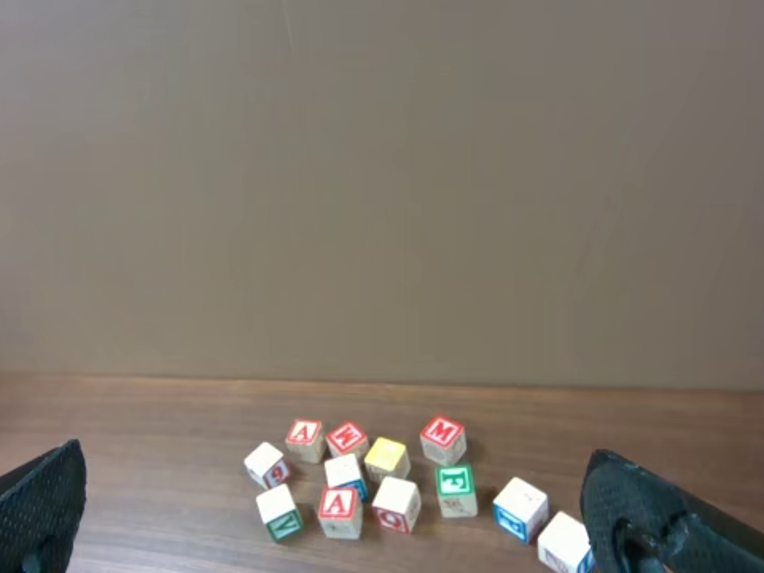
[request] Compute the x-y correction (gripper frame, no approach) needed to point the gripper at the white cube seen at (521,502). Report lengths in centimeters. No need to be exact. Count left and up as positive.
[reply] (-15, -25)
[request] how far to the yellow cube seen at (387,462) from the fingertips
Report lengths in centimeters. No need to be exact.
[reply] 40
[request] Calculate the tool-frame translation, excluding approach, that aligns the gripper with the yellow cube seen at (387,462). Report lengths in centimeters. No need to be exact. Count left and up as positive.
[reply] (-5, -27)
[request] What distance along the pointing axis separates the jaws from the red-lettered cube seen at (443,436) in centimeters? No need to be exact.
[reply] 30
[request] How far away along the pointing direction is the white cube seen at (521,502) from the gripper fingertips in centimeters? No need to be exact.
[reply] 23
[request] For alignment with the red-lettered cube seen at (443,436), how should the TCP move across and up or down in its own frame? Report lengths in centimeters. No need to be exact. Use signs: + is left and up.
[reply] (-10, -25)
